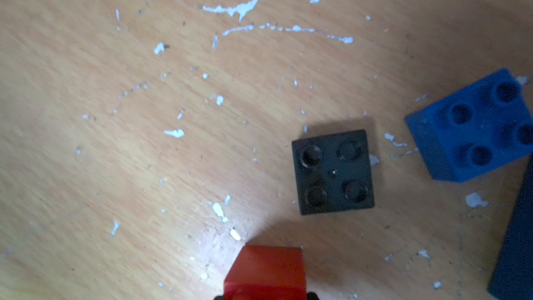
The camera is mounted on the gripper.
The blue square brick at column 474, row 131 is how far from the camera in cm?
9.1 centimeters.
Planning a pinch grasp on the square black brick at column 332, row 161: how wide is it in cm?
3.1 centimeters.
Compute the depth of the square black brick at column 332, row 161 in camera coordinates. Measure in cm.
9.8 centimeters.
Checking: how far is the blue square brick at column 474, row 131 from the square black brick at column 332, row 161 in cm?
5.5 centimeters.
